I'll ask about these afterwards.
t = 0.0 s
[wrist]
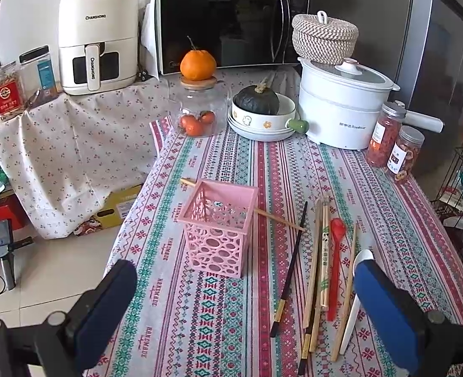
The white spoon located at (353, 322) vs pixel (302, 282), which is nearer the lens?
the white spoon located at (353, 322)
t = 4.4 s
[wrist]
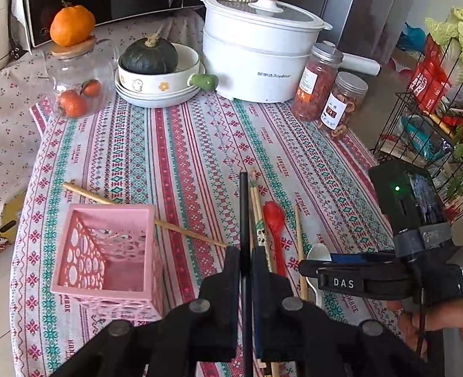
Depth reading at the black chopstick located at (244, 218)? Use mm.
~135 mm
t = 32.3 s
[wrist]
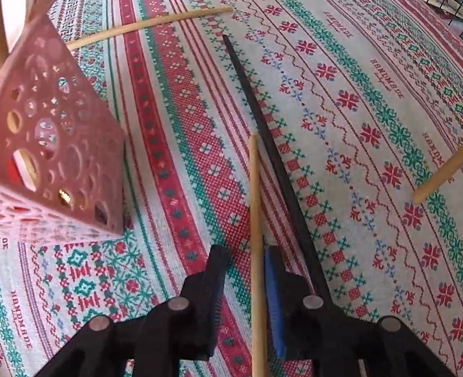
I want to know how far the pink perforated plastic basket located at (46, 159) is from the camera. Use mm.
~71 mm
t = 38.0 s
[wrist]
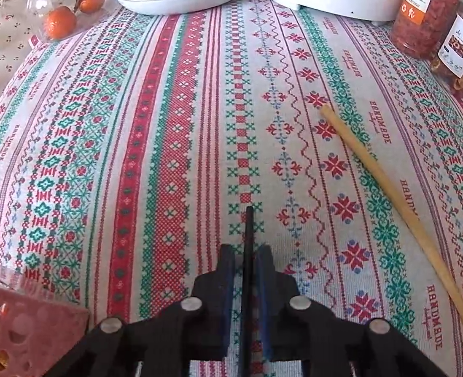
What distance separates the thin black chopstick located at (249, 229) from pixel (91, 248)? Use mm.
~89 mm
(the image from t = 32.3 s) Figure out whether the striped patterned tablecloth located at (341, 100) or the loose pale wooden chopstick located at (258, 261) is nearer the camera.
the loose pale wooden chopstick
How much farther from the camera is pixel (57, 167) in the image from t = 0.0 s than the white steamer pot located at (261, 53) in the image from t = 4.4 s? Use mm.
231 mm
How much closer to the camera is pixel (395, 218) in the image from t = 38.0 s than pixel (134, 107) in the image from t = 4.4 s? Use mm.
302 mm
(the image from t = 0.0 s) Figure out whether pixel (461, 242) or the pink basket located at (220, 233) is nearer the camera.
the pink basket located at (220, 233)
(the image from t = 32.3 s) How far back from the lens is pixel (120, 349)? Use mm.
~64 mm
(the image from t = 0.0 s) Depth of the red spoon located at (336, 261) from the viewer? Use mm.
~347 mm
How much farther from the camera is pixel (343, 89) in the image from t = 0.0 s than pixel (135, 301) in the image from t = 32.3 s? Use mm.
353 mm
